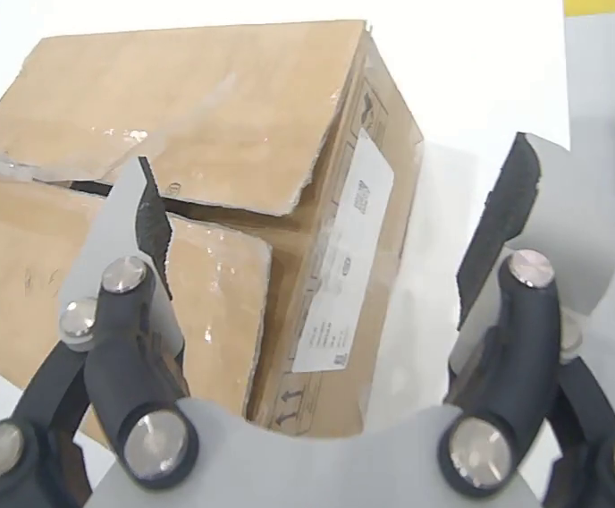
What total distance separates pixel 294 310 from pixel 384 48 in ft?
0.979

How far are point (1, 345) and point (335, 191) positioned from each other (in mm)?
229

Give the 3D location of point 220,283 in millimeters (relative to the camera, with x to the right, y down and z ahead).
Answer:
(-40, 12, 202)

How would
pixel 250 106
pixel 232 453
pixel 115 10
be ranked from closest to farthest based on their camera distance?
pixel 232 453 < pixel 250 106 < pixel 115 10

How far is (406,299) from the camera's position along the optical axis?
34.6 centimetres

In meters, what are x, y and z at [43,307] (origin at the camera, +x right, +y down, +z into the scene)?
(-0.154, 0.030, 0.266)

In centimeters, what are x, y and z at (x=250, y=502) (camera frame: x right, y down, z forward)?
(-0.7, 3.0, 6.0)

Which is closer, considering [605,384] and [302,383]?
[302,383]

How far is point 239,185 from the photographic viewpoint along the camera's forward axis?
20.9 centimetres

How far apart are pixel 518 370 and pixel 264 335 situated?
145mm

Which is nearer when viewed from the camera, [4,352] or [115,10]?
[4,352]

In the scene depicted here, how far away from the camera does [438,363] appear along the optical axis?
1.077ft

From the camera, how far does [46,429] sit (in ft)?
0.263

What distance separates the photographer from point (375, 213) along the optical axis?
266mm

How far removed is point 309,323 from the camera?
0.221 m

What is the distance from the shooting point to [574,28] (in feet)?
2.872

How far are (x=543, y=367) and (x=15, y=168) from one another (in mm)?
339

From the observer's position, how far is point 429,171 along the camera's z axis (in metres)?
0.351

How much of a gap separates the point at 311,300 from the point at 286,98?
102mm

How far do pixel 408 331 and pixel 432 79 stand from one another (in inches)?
8.53

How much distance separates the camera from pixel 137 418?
0.225 ft

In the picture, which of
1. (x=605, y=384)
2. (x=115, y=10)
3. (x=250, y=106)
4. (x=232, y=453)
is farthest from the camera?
(x=605, y=384)

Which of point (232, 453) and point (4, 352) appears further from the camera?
point (4, 352)
